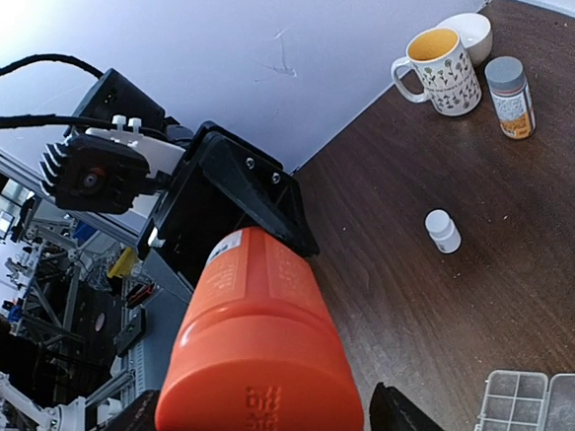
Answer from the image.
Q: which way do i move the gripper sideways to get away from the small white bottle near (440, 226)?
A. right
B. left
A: B. left
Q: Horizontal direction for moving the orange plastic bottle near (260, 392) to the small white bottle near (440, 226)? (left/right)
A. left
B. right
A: B. right
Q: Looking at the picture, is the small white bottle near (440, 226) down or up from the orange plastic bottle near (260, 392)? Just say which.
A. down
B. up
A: B. up
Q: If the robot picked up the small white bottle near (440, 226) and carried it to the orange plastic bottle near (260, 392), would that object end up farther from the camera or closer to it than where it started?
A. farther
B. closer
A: B. closer
